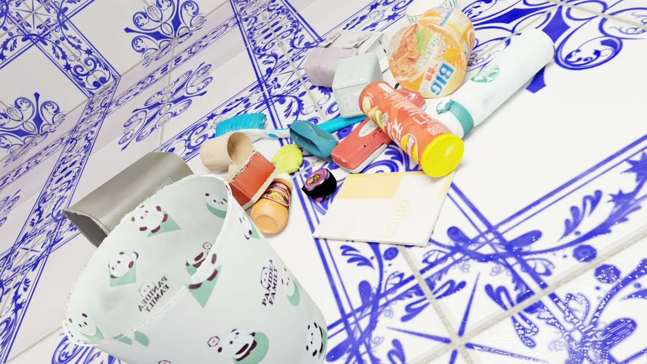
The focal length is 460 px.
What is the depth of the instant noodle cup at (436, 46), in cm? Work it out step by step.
Opposite edges: (431, 8), (431, 98)
Physical size across the line of sight ≈ 16.9 cm
Size in the image = 98 - 8 = 90 px
Distance from the camera = focal length × physical size / size in the image = 460 × 16.9 / 90 = 86.4 cm
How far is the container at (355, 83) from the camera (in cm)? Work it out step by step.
Opposite edges: (357, 55), (357, 116)
Physical size across the line of sight ≈ 12.5 cm
Size in the image = 116 - 55 = 61 px
Distance from the camera = focal length × physical size / size in the image = 460 × 12.5 / 61 = 94.3 cm
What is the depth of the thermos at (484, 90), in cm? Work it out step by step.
Opposite edges: (445, 126), (549, 36)
Physical size across the line of sight ≈ 22.5 cm
Size in the image = √((549 - 445)² + (126 - 36)²) = 138 px
Distance from the camera = focal length × physical size / size in the image = 460 × 22.5 / 138 = 75.0 cm
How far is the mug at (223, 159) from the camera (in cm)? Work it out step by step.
Opposite edges: (243, 132), (210, 170)
Physical size across the line of sight ≈ 11.7 cm
Size in the image = √((243 - 210)² + (170 - 132)²) = 50 px
Distance from the camera = focal length × physical size / size in the image = 460 × 11.7 / 50 = 107.6 cm
